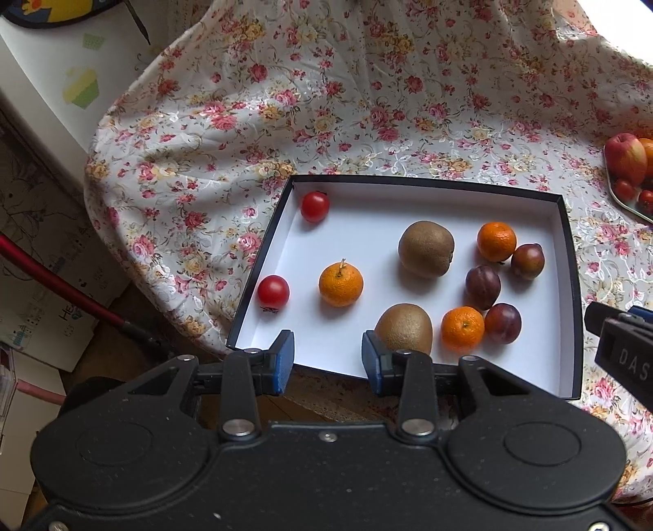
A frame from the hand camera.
Q: Relative to the camera, is the floral tablecloth at (x=367, y=102) farther off than the white floor at (x=538, y=304)? Write 1 for yes and 0 for no.
A: 1
Q: Okay, the point at (x=459, y=369) versus the stem at (x=340, y=270): which one's closer to the camera?
A: point at (x=459, y=369)
Q: At what distance from the camera does the point at (x=374, y=376) appear (centimetres)? Digits only.
A: 10.5
Q: How far is the point at (x=91, y=178) from me, looking through this camera (centimetres)? Digits only.
A: 27.4
Q: Estimate the camera's range to the point at (x=121, y=251). I need it in centimetres. Digits only.
A: 31.7
Q: Distance from the white floor at (x=538, y=304) to the floral tablecloth at (x=367, y=102) (centimetres)? Digits only.
A: 34.0
Q: camera to the point at (x=311, y=183) distance pls
I need it in centimetres. Digits only.
A: 35.4
